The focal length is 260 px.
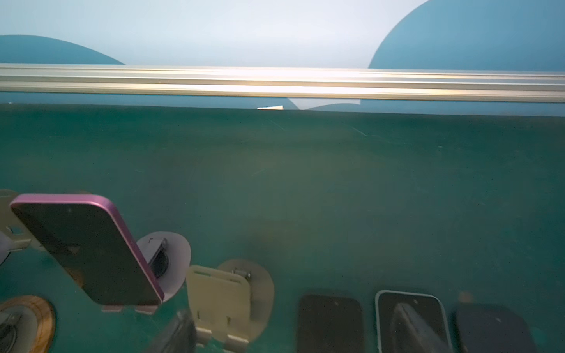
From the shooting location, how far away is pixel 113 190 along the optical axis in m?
0.39

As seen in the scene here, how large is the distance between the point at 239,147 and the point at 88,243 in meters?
0.25

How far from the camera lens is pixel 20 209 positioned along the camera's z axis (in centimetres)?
19.4

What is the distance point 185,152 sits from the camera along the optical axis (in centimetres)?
43.0

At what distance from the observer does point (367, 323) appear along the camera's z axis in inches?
11.28

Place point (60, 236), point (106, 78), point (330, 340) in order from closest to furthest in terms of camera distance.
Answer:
point (60, 236) → point (330, 340) → point (106, 78)

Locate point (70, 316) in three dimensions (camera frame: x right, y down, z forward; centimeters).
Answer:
(-23.9, 14.8, 30.5)

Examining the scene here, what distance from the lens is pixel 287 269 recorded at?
1.057 feet

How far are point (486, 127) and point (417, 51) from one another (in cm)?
18.0

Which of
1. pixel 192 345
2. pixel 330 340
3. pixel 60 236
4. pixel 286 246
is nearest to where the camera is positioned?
pixel 192 345

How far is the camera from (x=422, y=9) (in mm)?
344

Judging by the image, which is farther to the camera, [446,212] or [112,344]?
[446,212]

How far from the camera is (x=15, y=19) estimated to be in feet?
1.30

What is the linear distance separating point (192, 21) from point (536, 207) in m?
0.54

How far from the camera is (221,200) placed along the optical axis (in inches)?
14.86

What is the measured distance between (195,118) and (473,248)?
0.46 meters

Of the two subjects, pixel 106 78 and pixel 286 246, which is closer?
pixel 286 246

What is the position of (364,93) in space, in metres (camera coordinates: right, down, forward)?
(0.125, -0.119, 0.395)

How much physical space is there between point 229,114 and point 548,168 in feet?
1.68

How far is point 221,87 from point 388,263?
334 millimetres

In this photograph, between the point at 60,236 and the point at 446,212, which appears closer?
the point at 60,236

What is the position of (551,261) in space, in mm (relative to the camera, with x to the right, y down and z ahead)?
(327, 97, 313)

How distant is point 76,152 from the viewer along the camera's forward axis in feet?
1.43
